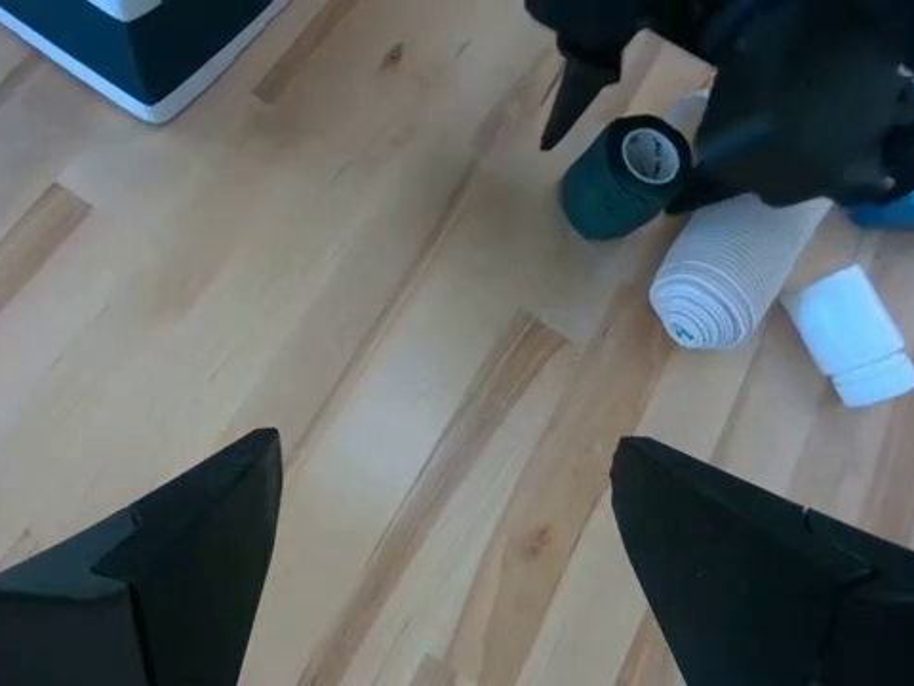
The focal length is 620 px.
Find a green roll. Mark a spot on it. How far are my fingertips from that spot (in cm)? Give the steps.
Where the fingertips would meet: at (449, 457), depth: about 11.0 cm
Green roll: at (627, 176), depth: about 29.7 cm
Forward = object depth - fingertip depth = 29.7 - 11.0 = 18.7 cm
Right of the fingertips: about 10.4 cm
Down from the fingertips: about -10.3 cm
Straight-line distance = sqrt(forward^2 + right^2 + down^2) = sqrt(18.7^2 + 10.4^2 + (-10.3)^2) = 23.7 cm
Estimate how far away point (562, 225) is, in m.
0.34
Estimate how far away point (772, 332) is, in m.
0.35
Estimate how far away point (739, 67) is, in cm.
20.3
